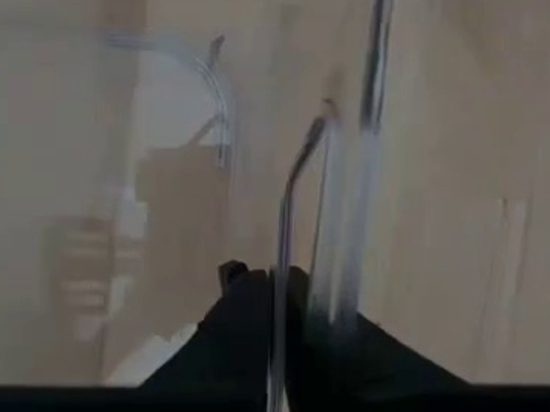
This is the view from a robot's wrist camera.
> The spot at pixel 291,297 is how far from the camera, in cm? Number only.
8.8
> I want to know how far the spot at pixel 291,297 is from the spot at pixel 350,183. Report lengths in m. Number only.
0.095
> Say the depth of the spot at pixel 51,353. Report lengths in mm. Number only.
160
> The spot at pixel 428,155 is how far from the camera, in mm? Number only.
182
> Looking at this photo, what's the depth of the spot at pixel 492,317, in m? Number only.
0.190
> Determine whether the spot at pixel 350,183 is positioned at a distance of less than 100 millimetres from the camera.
no
